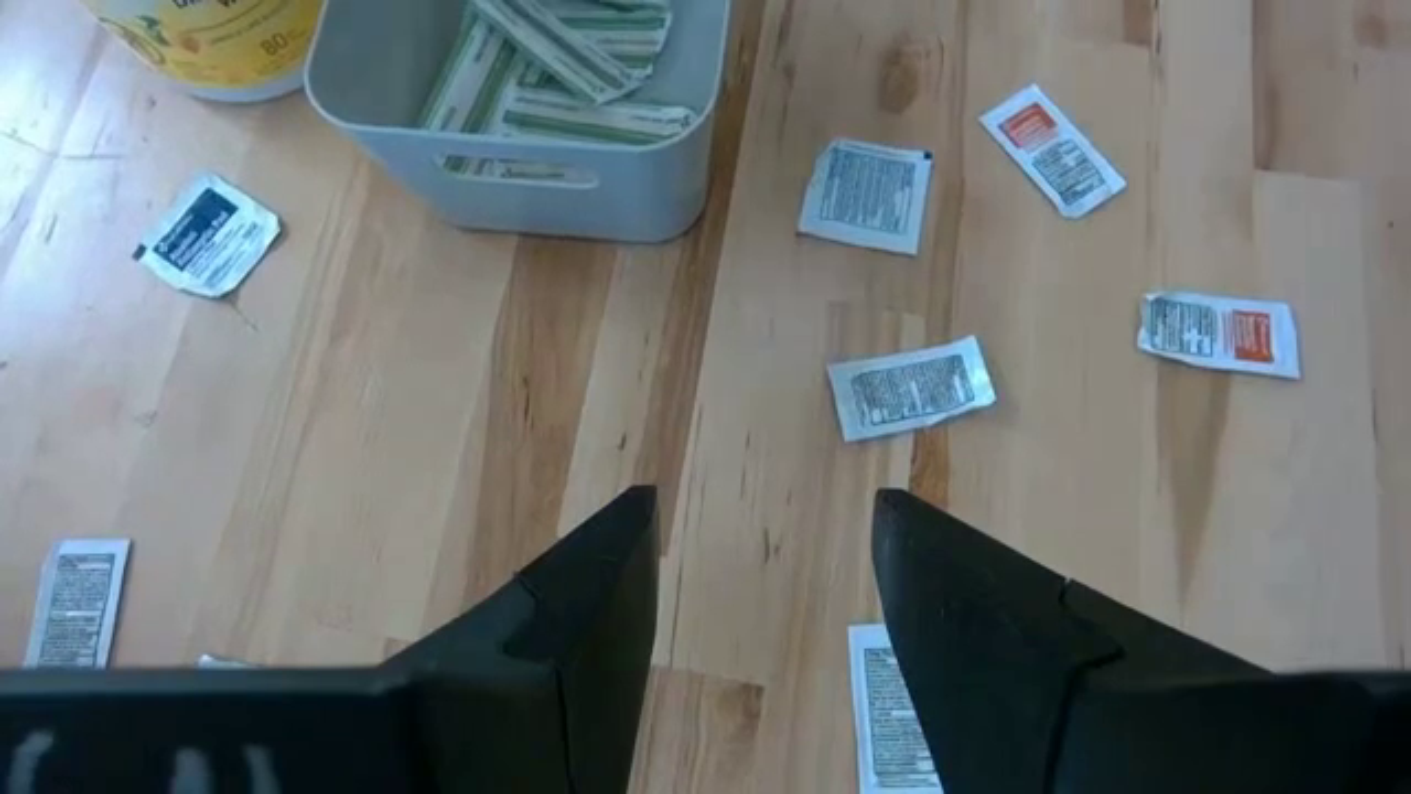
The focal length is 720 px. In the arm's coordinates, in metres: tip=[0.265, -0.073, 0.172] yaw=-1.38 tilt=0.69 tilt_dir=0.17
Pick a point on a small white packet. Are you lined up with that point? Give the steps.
Small white packet: at (1030, 129)
Spot straight below the gripper: (735, 600)
Gap right in the picture ≈ 0.132 m
Gap up in the picture ≈ 0.198 m
Picture right, in the arm's axes = (cos(yaw), sin(yaw)) = (cos(-1.38), sin(-1.38)) = (0.190, -0.982)
Picture up, in the arm's axes = (-sin(yaw), cos(yaw)) = (0.982, 0.190)
Move = gap right * picture right + gap up * picture up = 0.132 * (0.190, -0.982) + 0.198 * (0.982, 0.190) = (0.220, -0.092) m
Target = tip + move = (0.265, -0.073) + (0.220, -0.092) = (0.485, -0.165) m
Distance to move = sqrt(0.220^2 + (-0.092)^2) = 0.238 m
Lined up (within 0.02 m)? 0.238 >= 0.02, so no
